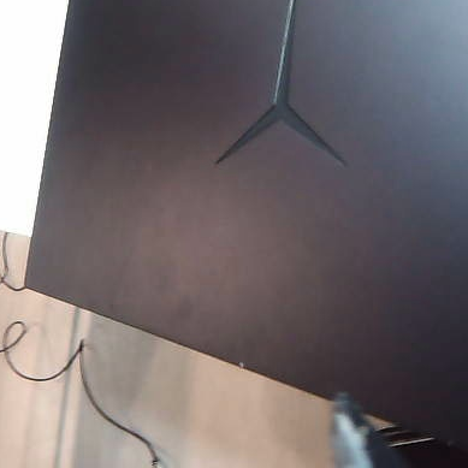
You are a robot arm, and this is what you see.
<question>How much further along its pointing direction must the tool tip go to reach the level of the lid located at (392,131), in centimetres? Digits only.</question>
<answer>9</answer>
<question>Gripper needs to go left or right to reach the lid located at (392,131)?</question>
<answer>right</answer>
